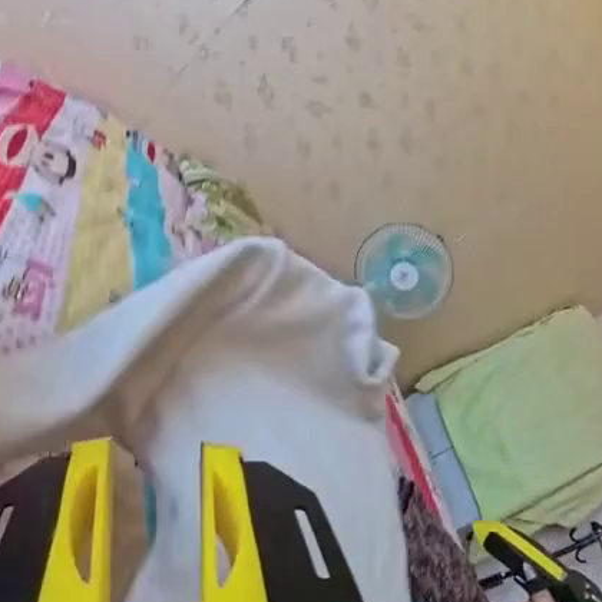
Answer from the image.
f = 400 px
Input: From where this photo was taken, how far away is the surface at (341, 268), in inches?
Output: approximately 81.9 in
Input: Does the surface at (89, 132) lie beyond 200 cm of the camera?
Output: no
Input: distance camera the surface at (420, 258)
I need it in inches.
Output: approximately 68.4 in
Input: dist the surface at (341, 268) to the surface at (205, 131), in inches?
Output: approximately 35.5 in
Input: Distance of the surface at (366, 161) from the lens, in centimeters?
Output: approximately 178.7 cm
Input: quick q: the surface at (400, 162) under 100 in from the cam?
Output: yes
